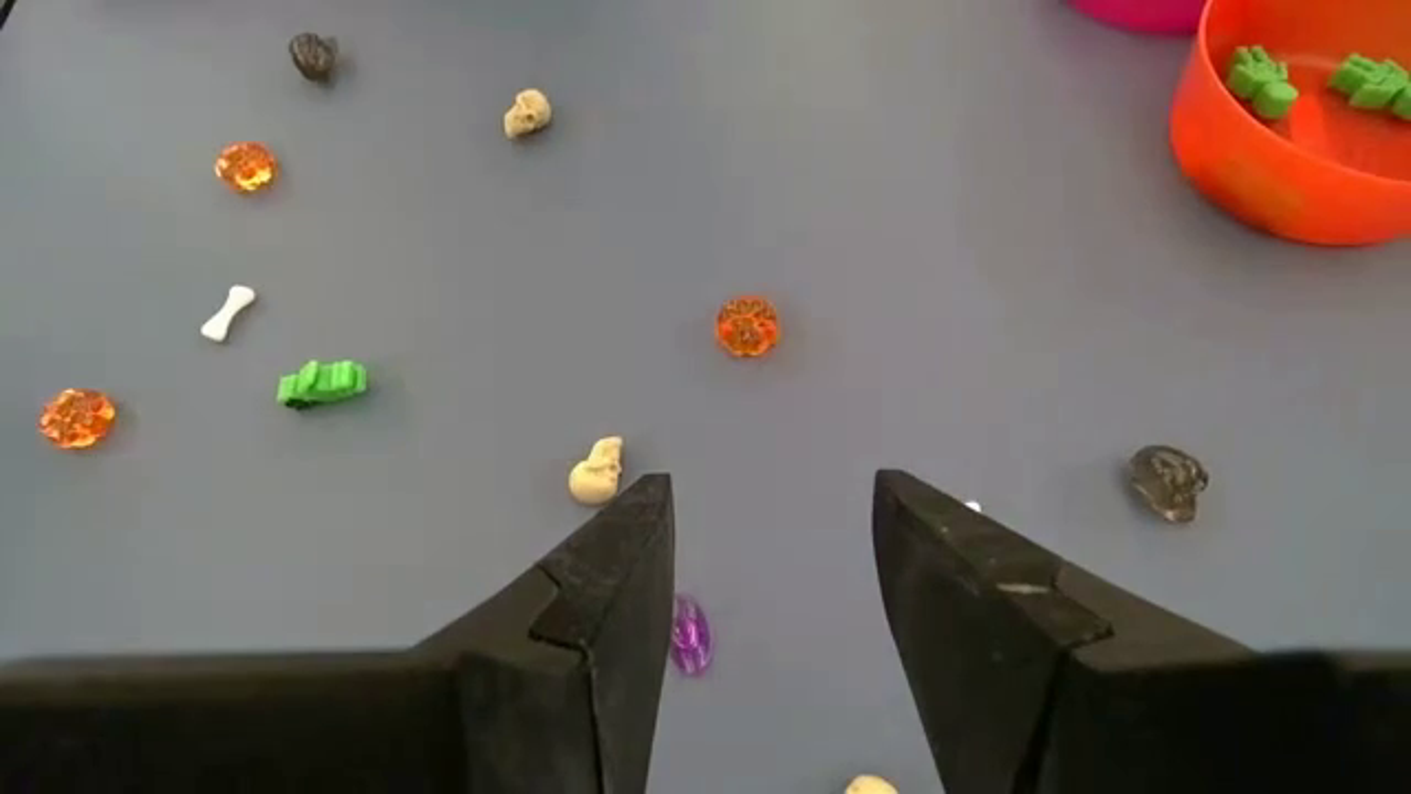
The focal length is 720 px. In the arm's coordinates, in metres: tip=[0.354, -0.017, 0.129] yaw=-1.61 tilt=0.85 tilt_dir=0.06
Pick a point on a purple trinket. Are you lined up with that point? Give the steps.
Purple trinket: pixel (693, 649)
Going straight down, the gripper lands at: (780, 646)
Gap right in the picture ≈ -0.027 m
Gap up in the picture ≈ -0.001 m
Picture right, in the arm's axes = (cos(yaw), sin(yaw)) = (cos(-1.61), sin(-1.61)) = (-0.039, -0.999)
Picture up, in the arm's axes = (-sin(yaw), cos(yaw)) = (0.999, -0.039)
Move = gap right × picture right + gap up × picture up = -0.027 × (-0.039, -0.999) + (-0.001) × (0.999, -0.039) = (0.000, 0.027) m
New position = tip + move = (0.354, -0.017) + (0.000, 0.027) = (0.354, 0.010) m
Distance to move = √(0.000² + 0.027²) = 0.027 m
Lined up (within 0.02 m)? 0.027 ≥ 0.02, so no
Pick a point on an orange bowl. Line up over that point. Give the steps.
Orange bowl: pixel (1306, 175)
Going straight down, the gripper lands at: (780, 646)
Gap right in the picture ≈ 0.179 m
Gap up in the picture ≈ 0.139 m
Picture right, in the arm's axes = (cos(yaw), sin(yaw)) = (cos(-1.61), sin(-1.61)) = (-0.039, -0.999)
Picture up, in the arm's axes = (-sin(yaw), cos(yaw)) = (0.999, -0.039)
Move = gap right × picture right + gap up × picture up = 0.179 × (-0.039, -0.999) + 0.139 × (0.999, -0.039) = (0.132, -0.184) m
New position = tip + move = (0.354, -0.017) + (0.132, -0.184) = (0.486, -0.201) m
Distance to move = √(0.132² + (-0.184)²) = 0.226 m
Lined up already (within 0.02 m)? 0.226 ≥ 0.02, so no
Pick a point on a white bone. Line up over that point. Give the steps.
White bone: pixel (243, 296)
Going straight down, the gripper lands at: (780, 646)
Gap right in the picture ≈ -0.216 m
Gap up in the picture ≈ 0.138 m
Picture right, in the arm's axes = (cos(yaw), sin(yaw)) = (cos(-1.61), sin(-1.61)) = (-0.039, -0.999)
Picture up, in the arm's axes = (-sin(yaw), cos(yaw)) = (0.999, -0.039)
Move = gap right × picture right + gap up × picture up = -0.216 × (-0.039, -0.999) + 0.138 × (0.999, -0.039) = (0.146, 0.210) m
New position = tip + move = (0.354, -0.017) + (0.146, 0.210) = (0.500, 0.193) m
Distance to move = √(0.146² + 0.210²) = 0.256 m
Lined up already (within 0.02 m)? 0.256 ≥ 0.02, so no
